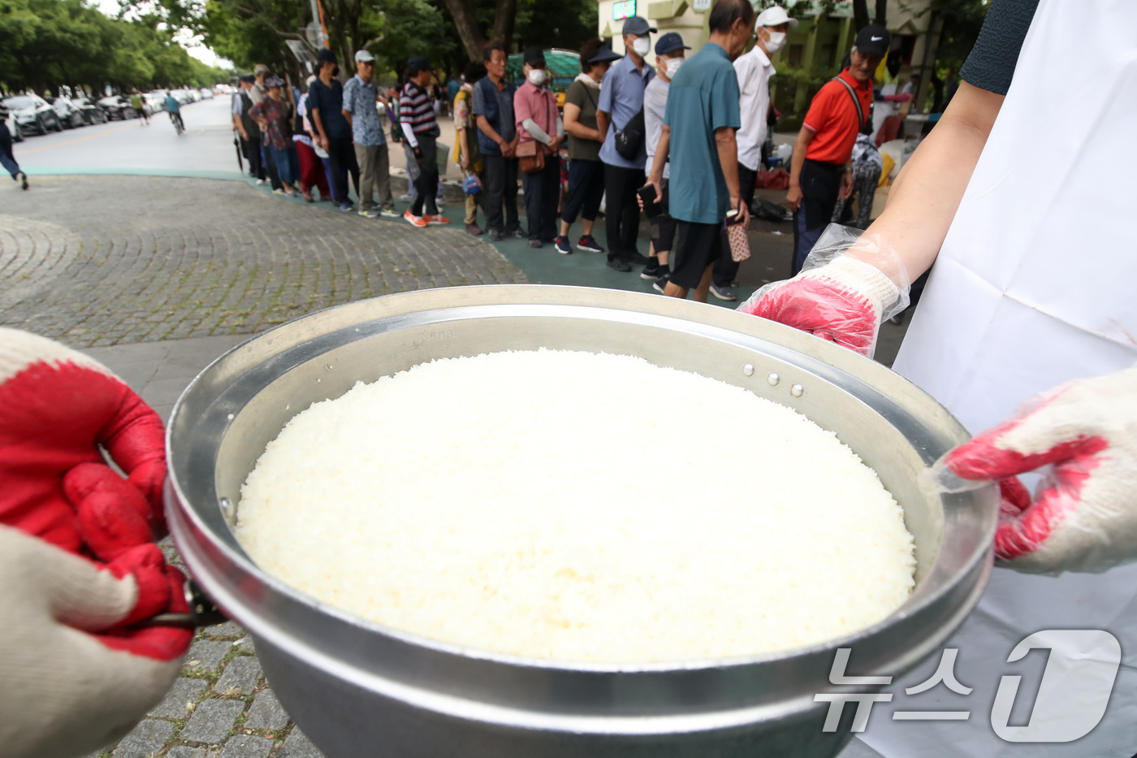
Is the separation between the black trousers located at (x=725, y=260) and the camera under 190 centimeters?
Nope.

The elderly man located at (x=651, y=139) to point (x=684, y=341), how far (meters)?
approx 3.302 meters

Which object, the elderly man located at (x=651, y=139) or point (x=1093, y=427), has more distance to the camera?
My answer is the elderly man located at (x=651, y=139).

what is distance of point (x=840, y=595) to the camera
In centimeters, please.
Estimated at 117.1 centimeters.

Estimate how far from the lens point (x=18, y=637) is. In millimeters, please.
Somewhere near 901 millimeters.

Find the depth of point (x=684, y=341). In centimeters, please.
Looks like 159.7 centimeters.

